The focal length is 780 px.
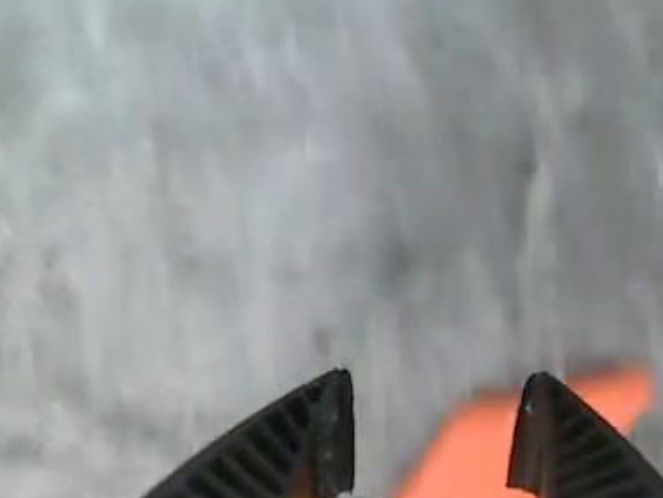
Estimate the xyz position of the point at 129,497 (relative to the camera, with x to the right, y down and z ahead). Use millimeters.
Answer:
(-39, 49, 158)

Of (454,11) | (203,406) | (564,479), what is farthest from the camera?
(203,406)

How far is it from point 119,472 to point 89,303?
0.03 meters

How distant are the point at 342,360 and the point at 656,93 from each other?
0.238 ft

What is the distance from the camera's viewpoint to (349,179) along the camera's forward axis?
13.8 cm

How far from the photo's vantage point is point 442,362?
0.471ft

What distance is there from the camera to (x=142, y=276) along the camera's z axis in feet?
0.48

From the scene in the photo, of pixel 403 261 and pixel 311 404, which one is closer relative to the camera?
pixel 311 404

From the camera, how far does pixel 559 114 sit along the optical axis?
130mm

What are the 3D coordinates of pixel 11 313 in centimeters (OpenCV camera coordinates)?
(-5.9, 1.2, 15.2)

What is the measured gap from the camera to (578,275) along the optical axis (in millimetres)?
137

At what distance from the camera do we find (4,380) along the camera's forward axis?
155mm

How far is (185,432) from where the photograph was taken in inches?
6.05

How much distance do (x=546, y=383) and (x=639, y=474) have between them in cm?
2.5

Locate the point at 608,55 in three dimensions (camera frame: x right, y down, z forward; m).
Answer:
(0.046, -0.032, 0.127)

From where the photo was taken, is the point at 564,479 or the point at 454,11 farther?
the point at 454,11

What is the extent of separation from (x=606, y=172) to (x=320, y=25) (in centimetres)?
5.4

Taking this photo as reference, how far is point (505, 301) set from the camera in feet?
0.46

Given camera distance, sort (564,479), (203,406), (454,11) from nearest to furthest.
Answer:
(564,479)
(454,11)
(203,406)

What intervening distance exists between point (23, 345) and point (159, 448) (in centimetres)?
3.2

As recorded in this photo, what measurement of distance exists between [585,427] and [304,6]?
0.08 metres

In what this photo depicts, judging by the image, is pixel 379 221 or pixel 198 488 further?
pixel 379 221

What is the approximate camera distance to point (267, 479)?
10.3 centimetres
